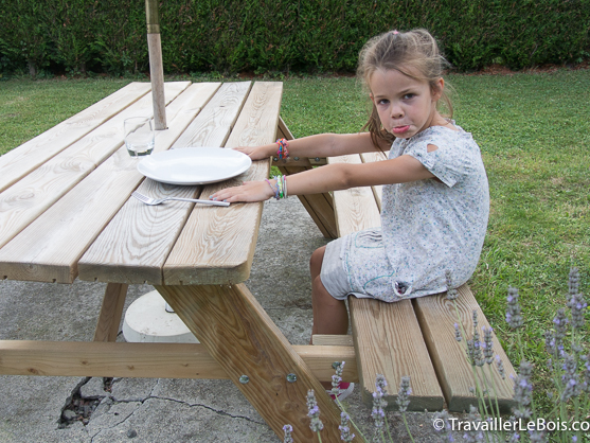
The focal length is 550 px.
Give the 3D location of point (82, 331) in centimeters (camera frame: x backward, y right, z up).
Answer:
(-253, -99, -51)

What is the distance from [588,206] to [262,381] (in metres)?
2.90

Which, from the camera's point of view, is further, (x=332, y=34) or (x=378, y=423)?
(x=332, y=34)

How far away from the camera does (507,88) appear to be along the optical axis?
7.73 m

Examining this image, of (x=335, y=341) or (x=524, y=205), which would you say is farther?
(x=524, y=205)

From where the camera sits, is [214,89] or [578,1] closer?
[214,89]

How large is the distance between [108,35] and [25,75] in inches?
65.1

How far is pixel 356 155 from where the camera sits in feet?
10.2

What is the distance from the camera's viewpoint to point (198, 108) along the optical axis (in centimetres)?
291

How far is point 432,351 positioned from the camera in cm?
146

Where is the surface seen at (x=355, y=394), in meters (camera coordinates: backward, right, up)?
(-2.13, 0.23, -0.67)

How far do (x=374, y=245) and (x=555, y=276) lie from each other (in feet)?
4.71

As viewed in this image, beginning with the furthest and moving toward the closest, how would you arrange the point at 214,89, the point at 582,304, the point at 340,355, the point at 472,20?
1. the point at 472,20
2. the point at 214,89
3. the point at 340,355
4. the point at 582,304

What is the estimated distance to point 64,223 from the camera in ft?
4.82

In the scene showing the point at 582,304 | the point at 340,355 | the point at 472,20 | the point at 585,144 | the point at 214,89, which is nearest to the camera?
the point at 582,304

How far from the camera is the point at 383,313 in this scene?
5.34 feet

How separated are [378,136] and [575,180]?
259 centimetres

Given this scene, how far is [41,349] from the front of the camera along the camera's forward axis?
5.56 ft

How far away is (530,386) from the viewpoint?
925 millimetres

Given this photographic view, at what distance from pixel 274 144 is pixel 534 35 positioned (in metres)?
7.99

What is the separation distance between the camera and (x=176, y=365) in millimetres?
1706

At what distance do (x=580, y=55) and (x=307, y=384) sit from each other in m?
9.25

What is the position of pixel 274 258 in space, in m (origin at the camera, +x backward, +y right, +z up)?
(-3.23, -0.12, -0.21)
